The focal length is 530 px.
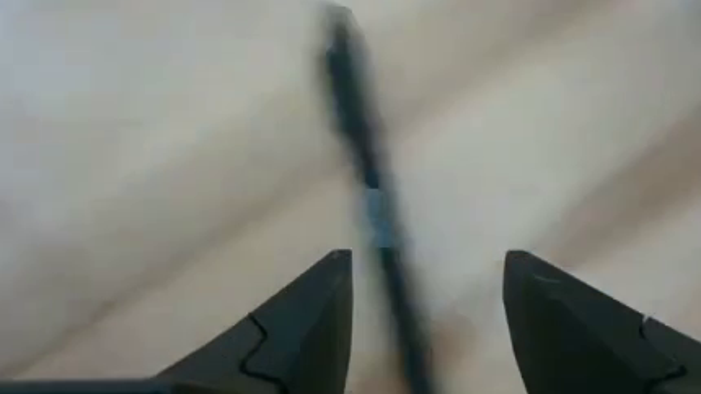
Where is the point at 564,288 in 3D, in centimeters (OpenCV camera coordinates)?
(3.5, 1.5, 8.3)

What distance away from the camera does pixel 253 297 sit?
15.6 cm

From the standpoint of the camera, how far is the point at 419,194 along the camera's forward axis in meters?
0.166

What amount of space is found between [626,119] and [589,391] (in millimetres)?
134

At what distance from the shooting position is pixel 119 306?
153 mm

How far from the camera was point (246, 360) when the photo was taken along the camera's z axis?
0.063 metres

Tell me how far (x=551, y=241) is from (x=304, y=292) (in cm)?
10.9

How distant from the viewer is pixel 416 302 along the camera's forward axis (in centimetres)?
16.0

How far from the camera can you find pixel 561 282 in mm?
87

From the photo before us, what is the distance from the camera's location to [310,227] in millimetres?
161

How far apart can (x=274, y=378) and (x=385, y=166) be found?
0.370 ft

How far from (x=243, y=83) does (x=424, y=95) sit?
0.058 m

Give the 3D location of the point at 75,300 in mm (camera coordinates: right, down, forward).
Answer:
(-76, 29, 152)

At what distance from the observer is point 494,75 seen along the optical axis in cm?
17.5

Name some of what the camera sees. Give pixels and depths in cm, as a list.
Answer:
- pen (375, 209): 16.4 cm
